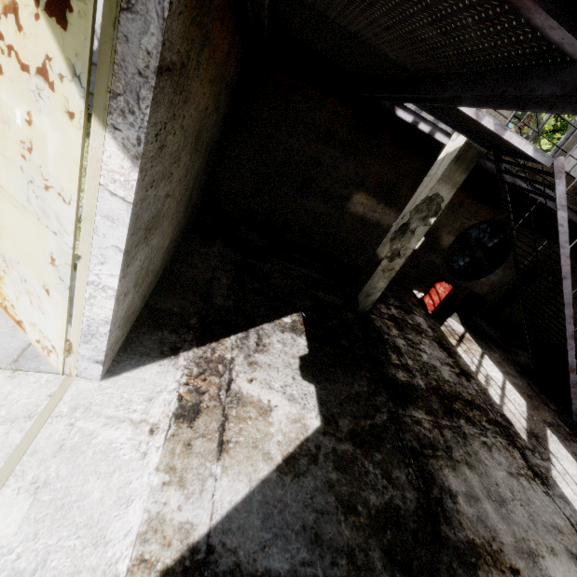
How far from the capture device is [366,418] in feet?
14.7

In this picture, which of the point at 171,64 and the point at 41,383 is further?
the point at 41,383

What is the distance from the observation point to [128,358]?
3.56 metres

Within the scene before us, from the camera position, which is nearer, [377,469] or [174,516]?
[174,516]

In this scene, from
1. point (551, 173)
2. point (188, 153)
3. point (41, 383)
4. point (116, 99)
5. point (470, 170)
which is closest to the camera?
point (116, 99)

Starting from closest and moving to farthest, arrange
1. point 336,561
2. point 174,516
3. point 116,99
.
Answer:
point 116,99 < point 174,516 < point 336,561

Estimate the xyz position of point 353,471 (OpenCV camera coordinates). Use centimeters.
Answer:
(80, 225, 365)

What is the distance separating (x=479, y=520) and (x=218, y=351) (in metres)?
4.11

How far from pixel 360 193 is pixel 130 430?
25.7 ft

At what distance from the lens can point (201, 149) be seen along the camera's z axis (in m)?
4.79

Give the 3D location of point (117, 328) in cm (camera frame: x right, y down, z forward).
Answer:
(-182, 43, 318)

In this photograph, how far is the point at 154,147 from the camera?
89.2 inches

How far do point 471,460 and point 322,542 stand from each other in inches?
125

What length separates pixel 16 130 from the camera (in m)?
2.25

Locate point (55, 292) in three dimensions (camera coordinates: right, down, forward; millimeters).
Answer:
(-2061, 36, 2642)

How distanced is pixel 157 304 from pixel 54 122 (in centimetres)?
286

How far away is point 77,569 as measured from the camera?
2077 mm

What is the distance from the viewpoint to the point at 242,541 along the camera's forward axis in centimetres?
261

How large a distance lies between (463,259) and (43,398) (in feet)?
36.1

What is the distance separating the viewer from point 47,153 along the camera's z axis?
7.05ft

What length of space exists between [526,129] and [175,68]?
67.8 ft

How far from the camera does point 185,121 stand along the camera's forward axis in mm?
2973

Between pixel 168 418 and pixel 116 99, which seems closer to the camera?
pixel 116 99
